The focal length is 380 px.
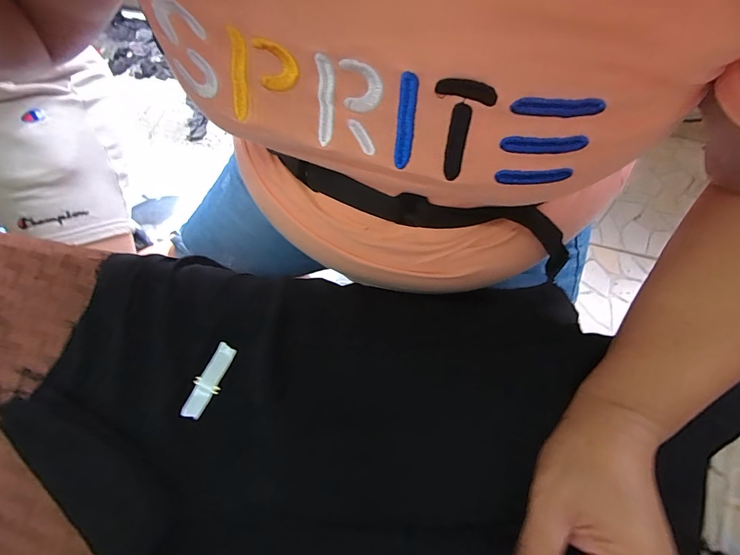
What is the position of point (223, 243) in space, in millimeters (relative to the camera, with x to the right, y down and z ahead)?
(-189, -44, 486)

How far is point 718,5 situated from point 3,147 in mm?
685

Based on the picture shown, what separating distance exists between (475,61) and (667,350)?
189mm

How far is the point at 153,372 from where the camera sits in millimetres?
253

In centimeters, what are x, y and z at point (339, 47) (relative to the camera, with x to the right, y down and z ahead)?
(-1.2, -9.2, 15.0)

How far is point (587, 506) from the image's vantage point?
0.182 m

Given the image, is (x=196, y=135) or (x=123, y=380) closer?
(x=123, y=380)

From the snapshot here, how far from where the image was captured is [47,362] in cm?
26.4

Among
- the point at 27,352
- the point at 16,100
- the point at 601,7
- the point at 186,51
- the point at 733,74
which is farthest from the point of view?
the point at 16,100

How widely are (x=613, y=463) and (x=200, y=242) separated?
0.486m

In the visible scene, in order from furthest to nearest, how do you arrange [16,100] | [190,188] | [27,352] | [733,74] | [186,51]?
[190,188] → [16,100] → [27,352] → [186,51] → [733,74]

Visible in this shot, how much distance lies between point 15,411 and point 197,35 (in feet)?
0.863

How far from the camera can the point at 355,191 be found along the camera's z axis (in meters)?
0.251

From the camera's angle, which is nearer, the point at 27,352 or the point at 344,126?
the point at 344,126

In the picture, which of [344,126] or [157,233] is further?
[157,233]

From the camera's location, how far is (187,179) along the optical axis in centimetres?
121.5

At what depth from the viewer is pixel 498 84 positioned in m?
0.139

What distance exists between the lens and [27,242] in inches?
11.89

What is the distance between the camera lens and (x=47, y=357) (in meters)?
0.265

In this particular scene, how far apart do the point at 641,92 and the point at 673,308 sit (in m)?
0.142

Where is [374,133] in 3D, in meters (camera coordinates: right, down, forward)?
(0.002, -0.067, 0.176)

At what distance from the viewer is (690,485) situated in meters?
0.237

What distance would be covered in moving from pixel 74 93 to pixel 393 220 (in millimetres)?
551
